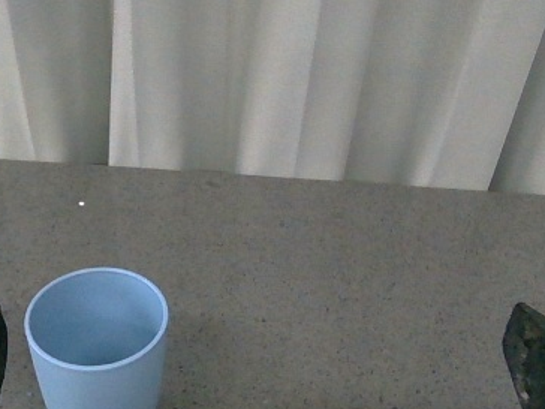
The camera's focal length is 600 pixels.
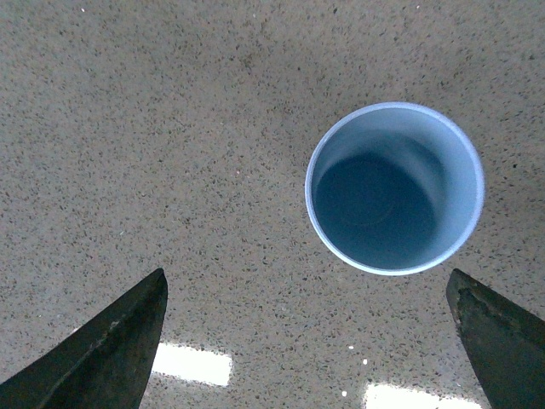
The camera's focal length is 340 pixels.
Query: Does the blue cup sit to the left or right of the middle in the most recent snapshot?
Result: right
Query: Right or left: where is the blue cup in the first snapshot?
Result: left
